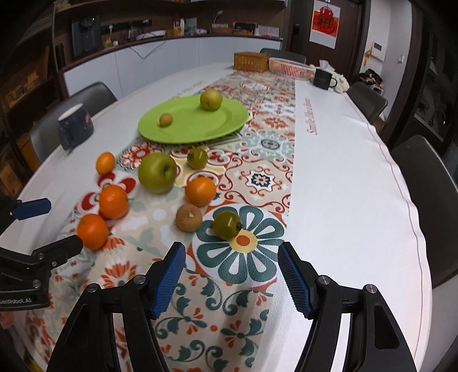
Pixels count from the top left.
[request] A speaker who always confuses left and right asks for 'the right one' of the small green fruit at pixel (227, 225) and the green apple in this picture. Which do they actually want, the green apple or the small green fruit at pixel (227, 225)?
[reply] the green apple
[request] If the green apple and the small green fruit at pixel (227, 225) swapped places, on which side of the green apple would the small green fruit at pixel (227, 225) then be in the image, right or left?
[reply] left
